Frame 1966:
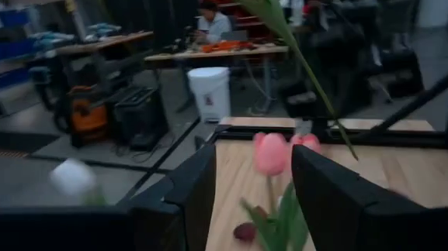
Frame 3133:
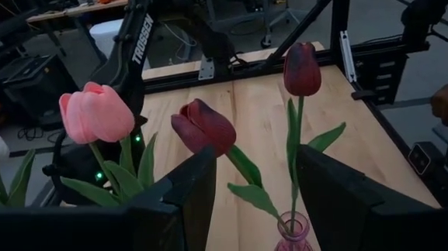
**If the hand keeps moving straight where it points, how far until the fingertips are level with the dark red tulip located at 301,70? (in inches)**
4.4

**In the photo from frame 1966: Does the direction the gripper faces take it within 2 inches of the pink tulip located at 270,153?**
Nope.

